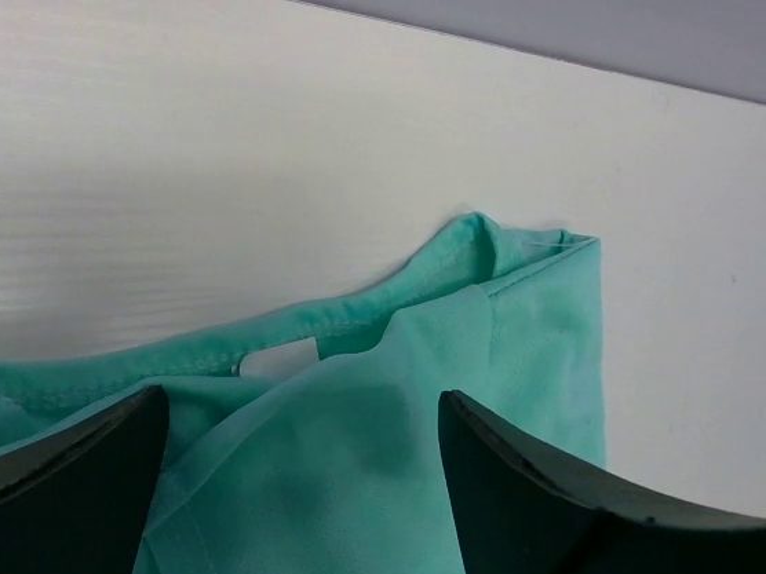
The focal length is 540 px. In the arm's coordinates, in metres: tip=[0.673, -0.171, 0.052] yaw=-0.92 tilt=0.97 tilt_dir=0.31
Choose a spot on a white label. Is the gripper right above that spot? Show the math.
White label: pixel (280, 361)
Going straight down, the gripper lands at: (290, 395)
Gap right in the picture ≈ 0.000 m
Gap up in the picture ≈ 0.010 m
Picture right, in the arm's axes = (cos(yaw), sin(yaw)) = (cos(-0.92), sin(-0.92)) = (0.606, -0.796)
Picture up, in the arm's axes = (-sin(yaw), cos(yaw)) = (0.796, 0.606)
Move = gap right × picture right + gap up × picture up = 0.000 × (0.606, -0.796) + 0.010 × (0.796, 0.606) = (0.008, 0.006) m
Goal = tip + move = (0.673, -0.171) + (0.008, 0.006) = (0.681, -0.165) m
Length of the move = √(0.008² + 0.006²) = 0.010 m
Lined up (within 0.02 m)? 0.010 < 0.02, so yes
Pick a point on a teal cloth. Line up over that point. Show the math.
Teal cloth: pixel (302, 537)
Going straight down, the gripper lands at: (290, 395)
Gap right in the picture ≈ 0.003 m
Gap up in the picture ≈ -0.042 m
Picture right, in the arm's axes = (cos(yaw), sin(yaw)) = (cos(-0.92), sin(-0.92)) = (0.606, -0.796)
Picture up, in the arm's axes = (-sin(yaw), cos(yaw)) = (0.796, 0.606)
Move = gap right × picture right + gap up × picture up = 0.003 × (0.606, -0.796) + (-0.042) × (0.796, 0.606) = (-0.032, -0.028) m
Goal = tip + move = (0.673, -0.171) + (-0.032, -0.028) = (0.641, -0.199) m
Length of the move = √((-0.032)² + (-0.028)²) = 0.043 m
Lined up already (within 0.02 m)? 0.043 ≥ 0.02, so no
